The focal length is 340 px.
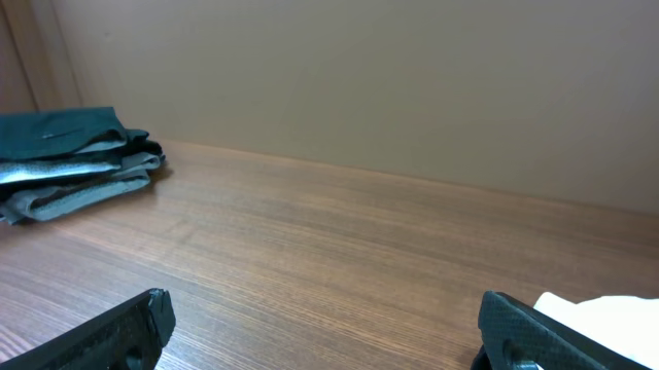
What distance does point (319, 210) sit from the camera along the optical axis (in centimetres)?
51.7

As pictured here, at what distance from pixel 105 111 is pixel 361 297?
1.955 ft

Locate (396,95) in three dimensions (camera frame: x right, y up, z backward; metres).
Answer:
(0.121, 0.153, -0.572)

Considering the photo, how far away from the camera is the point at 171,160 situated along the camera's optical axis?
704 mm

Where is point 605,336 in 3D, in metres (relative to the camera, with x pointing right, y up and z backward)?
(0.244, -0.133, -0.289)

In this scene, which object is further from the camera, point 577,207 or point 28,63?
point 28,63

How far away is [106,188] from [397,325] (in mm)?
502

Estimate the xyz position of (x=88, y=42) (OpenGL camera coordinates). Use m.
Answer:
(-0.578, 0.344, -0.802)

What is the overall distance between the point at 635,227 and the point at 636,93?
0.614ft

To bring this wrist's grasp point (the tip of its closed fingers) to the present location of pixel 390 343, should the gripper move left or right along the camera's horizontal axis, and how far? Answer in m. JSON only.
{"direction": "right", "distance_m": 0.058}

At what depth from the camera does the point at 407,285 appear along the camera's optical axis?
368mm

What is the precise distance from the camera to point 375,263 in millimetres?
401

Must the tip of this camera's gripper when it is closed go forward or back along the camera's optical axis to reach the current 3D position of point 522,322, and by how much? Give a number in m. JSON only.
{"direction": "back", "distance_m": 0.017}

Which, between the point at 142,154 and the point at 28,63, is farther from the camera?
the point at 28,63

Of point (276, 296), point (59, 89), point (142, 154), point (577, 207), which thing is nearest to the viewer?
point (276, 296)

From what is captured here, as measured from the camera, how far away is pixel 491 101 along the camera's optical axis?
520 mm

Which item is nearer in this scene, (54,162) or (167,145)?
(54,162)

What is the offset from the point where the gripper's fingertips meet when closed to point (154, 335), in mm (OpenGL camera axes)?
(-45, -5, 8)

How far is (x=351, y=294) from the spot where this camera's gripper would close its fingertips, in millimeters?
275

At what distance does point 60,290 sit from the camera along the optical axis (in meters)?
0.358

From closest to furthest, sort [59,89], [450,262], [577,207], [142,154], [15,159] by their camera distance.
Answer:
[450,262] < [15,159] < [577,207] < [142,154] < [59,89]

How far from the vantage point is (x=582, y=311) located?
0.324 metres

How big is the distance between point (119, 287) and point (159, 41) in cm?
56.8

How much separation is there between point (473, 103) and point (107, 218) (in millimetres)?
589

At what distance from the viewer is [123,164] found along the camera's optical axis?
57.0 centimetres

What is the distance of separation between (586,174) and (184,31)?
775mm

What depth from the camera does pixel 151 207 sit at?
1.722 ft
